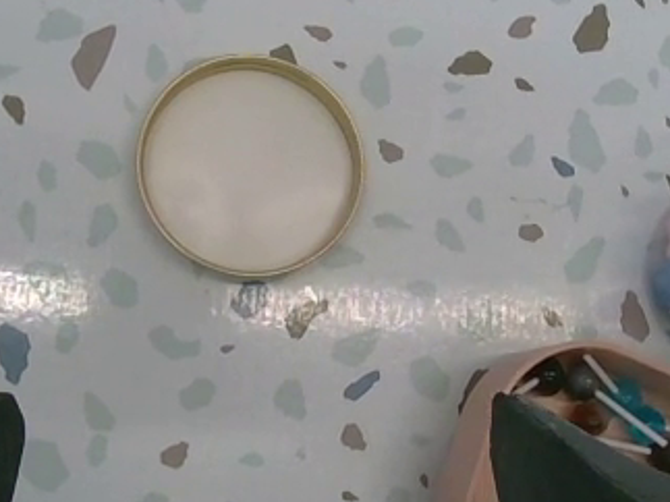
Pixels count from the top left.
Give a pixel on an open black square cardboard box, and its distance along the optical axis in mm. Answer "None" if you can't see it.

None

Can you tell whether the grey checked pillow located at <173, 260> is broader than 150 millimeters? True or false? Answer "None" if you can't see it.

None

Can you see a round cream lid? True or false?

true

